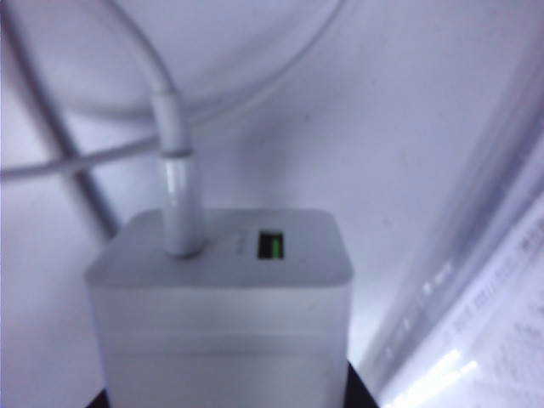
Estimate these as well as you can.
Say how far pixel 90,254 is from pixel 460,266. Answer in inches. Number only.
5.1
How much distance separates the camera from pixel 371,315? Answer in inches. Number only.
6.0
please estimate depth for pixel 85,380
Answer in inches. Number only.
6.7
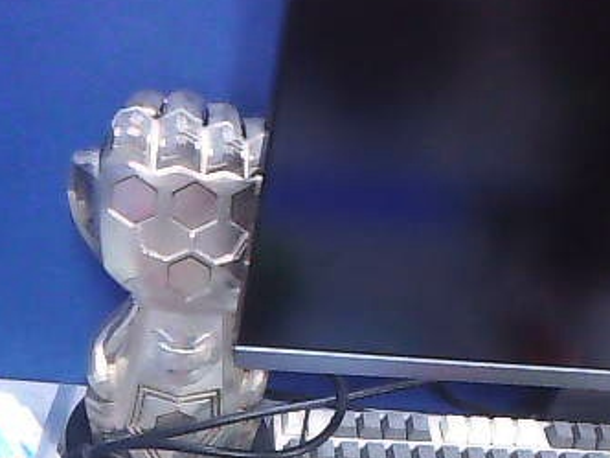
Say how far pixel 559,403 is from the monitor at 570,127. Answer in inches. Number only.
12.8
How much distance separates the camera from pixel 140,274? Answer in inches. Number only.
19.6
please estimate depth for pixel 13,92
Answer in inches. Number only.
21.7
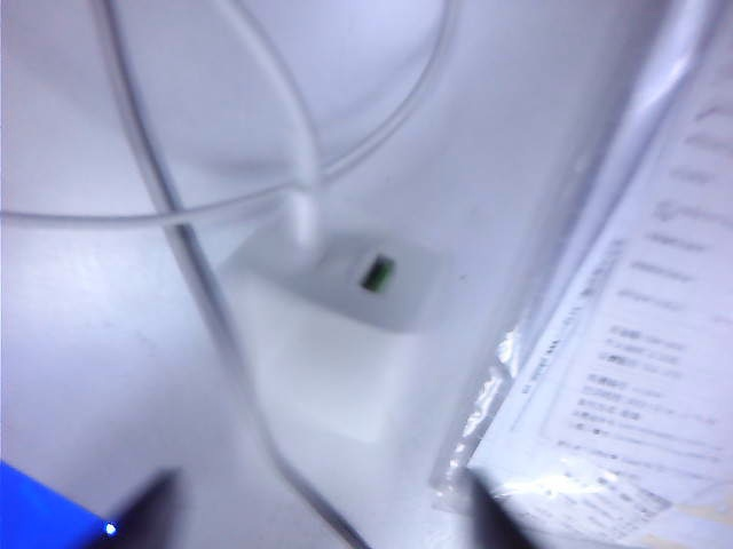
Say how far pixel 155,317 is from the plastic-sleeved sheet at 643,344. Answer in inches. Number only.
6.8
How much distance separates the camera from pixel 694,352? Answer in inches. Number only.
7.2
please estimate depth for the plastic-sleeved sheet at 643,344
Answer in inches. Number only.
7.2
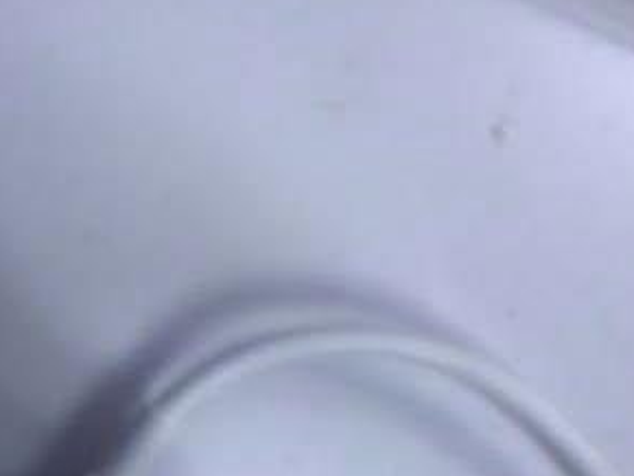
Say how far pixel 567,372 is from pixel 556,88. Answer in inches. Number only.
1.5
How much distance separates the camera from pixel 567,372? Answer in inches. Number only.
5.5
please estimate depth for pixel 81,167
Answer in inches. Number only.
4.2
